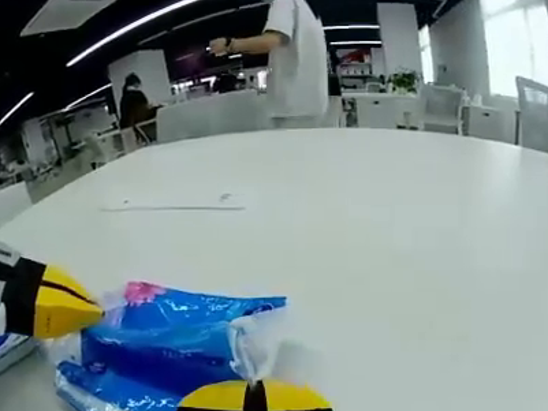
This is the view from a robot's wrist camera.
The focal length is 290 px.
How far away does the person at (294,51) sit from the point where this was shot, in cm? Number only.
106.5
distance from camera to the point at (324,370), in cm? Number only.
14.1
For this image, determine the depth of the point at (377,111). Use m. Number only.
2.712
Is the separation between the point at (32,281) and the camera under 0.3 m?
Yes
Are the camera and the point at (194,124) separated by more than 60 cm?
Yes
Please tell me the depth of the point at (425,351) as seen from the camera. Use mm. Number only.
140
